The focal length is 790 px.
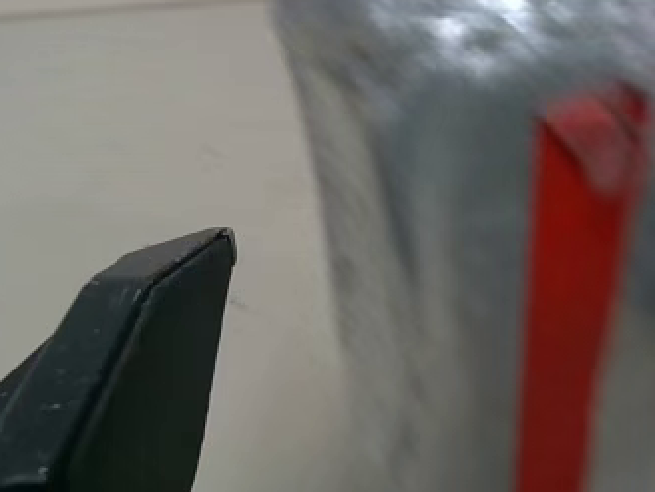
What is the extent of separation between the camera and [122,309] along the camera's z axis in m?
0.075

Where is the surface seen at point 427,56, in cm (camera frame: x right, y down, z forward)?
(0.9, -1.6, 6.6)

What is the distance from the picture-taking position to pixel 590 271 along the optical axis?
3.04 inches

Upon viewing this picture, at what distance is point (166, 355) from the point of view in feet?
0.257

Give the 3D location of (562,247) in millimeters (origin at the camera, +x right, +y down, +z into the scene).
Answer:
(23, 0, 74)

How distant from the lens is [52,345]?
0.071m

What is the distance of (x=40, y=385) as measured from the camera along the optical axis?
0.068 meters

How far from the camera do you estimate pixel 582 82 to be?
0.063m

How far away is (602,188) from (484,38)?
1.8 centimetres

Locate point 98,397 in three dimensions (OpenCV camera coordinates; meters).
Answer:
(-0.018, 0.012, 0.066)

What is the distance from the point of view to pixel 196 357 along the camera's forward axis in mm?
87

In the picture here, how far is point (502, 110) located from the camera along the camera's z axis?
65mm

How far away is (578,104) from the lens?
6.4 cm
